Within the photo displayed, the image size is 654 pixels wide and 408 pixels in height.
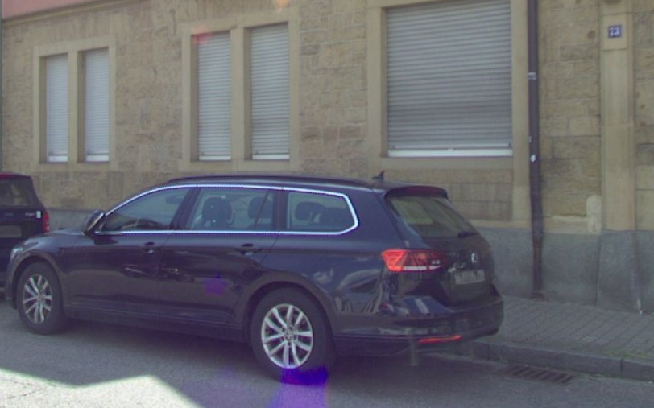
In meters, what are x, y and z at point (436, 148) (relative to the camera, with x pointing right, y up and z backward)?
(1.28, 0.65, -9.95)

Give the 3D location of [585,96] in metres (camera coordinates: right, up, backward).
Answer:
(2.65, 1.10, -8.86)

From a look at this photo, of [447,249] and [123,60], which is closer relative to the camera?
[447,249]

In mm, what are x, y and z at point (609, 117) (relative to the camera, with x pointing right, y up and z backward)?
(2829, 868, -8722)

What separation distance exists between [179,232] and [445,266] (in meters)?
2.08

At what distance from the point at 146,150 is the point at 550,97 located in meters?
5.99

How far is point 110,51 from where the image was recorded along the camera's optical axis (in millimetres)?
12402

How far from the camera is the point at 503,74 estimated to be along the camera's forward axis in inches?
372

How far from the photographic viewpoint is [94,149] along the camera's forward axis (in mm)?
12976

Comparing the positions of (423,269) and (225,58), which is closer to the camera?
(423,269)

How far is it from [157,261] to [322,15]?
514 cm

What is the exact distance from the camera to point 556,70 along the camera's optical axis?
897 cm

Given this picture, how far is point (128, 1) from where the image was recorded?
1210cm

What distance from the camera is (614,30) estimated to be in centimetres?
859

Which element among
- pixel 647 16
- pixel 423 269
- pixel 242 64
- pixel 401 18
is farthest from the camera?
pixel 242 64

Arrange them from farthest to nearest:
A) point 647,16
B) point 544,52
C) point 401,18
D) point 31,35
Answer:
point 31,35
point 401,18
point 544,52
point 647,16

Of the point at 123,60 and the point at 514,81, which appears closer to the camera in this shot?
the point at 514,81

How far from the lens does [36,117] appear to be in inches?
528

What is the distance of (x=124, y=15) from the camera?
40.3 ft

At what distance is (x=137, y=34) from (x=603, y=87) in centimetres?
680

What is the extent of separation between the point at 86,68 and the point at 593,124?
8021mm

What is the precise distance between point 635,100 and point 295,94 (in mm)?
4061

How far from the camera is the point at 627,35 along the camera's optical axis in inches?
337
